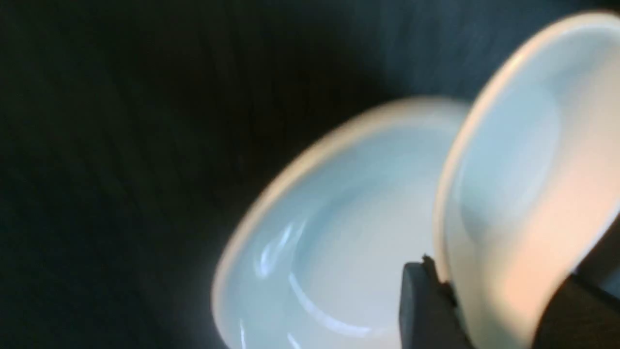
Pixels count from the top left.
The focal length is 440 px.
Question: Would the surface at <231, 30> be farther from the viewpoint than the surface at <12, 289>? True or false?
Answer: False

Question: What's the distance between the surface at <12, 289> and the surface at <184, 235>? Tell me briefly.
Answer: Best guess: 7.8 centimeters.

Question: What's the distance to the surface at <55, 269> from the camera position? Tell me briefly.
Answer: Maybe 19.0 centimeters.

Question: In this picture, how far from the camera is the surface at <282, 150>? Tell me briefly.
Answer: The camera is 18.1 centimeters from the surface at <282, 150>.

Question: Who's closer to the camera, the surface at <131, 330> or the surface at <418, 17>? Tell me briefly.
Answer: The surface at <418, 17>, I think.

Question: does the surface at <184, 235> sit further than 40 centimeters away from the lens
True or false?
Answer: False

